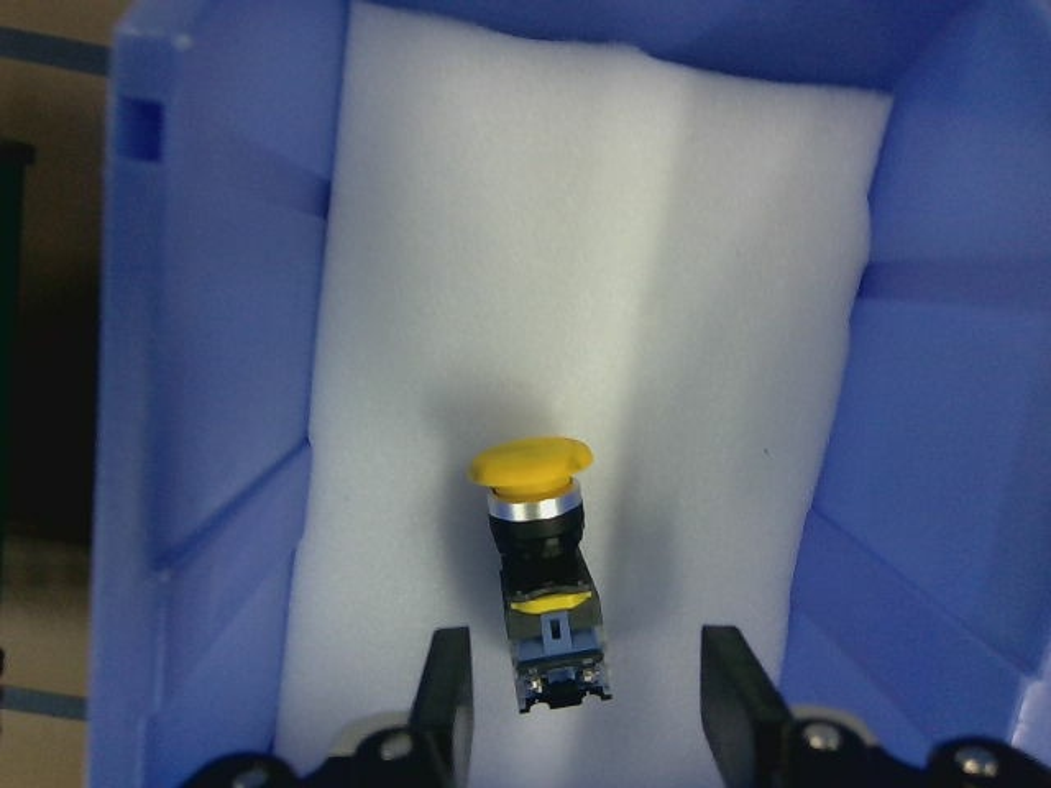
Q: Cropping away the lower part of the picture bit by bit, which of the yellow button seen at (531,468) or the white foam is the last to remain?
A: the white foam
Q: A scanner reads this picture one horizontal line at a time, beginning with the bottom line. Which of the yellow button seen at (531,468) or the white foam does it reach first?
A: the yellow button
